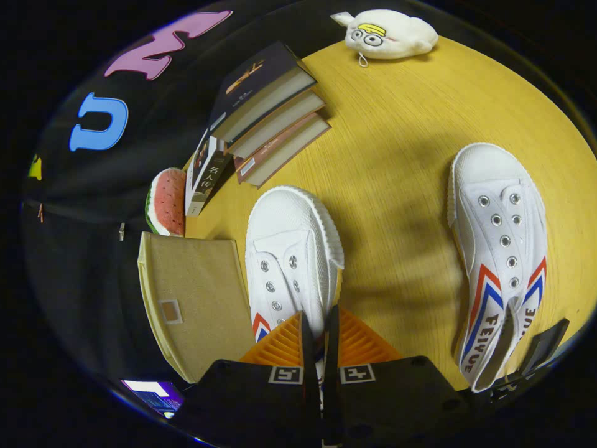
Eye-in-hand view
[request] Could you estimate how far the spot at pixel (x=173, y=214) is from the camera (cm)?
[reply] ~57.3 cm
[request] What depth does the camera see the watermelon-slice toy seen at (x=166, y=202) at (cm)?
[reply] ~56.4 cm
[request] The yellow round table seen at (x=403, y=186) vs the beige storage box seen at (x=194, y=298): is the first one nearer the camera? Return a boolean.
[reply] true
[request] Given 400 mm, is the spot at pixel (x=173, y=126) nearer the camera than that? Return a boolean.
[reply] false
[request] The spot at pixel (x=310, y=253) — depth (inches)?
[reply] ~4.9 in
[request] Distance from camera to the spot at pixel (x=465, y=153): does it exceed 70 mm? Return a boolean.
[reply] true
